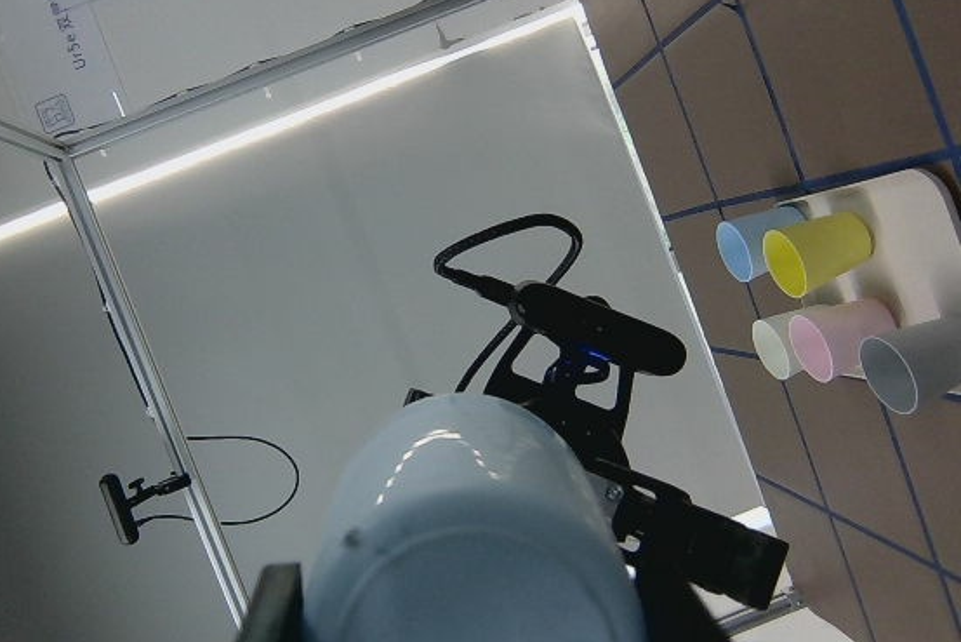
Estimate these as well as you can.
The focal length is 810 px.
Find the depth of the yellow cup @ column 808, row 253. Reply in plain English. The z-distance from the camera to the yellow cup @ column 808, row 253 is 82.0cm.
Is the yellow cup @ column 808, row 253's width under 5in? yes
